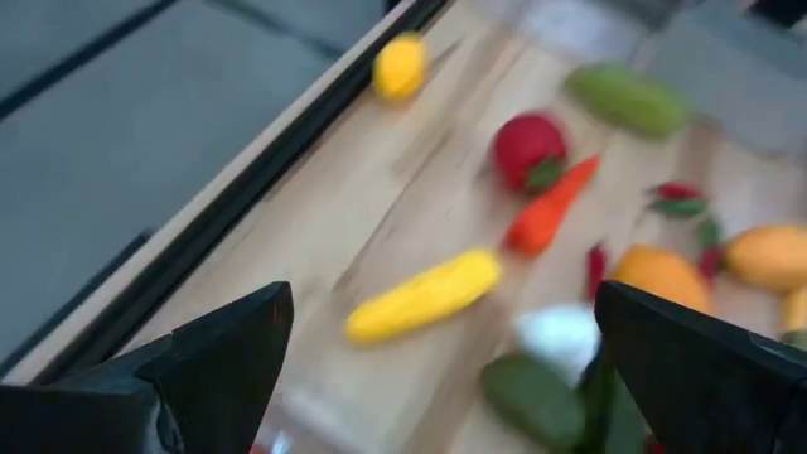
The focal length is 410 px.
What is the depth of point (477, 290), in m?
0.297
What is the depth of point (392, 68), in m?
0.394
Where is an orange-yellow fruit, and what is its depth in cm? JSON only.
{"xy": [653, 270], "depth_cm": 31.0}
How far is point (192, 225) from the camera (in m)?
0.307
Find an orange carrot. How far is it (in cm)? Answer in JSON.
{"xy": [534, 228], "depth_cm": 32.4}
